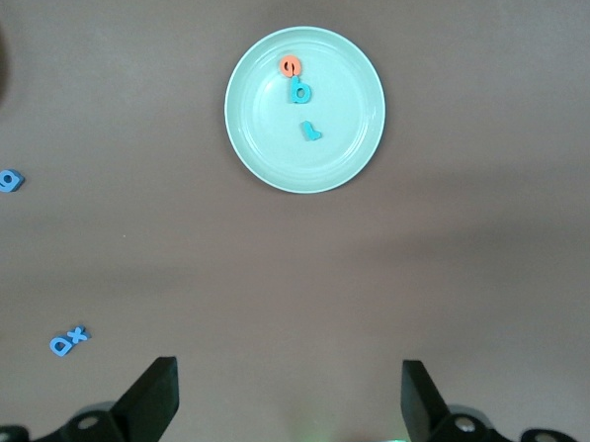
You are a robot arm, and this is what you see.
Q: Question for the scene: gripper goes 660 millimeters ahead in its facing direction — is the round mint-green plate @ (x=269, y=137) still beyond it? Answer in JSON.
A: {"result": false}
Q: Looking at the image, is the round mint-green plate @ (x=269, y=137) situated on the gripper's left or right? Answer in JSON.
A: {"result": "left"}
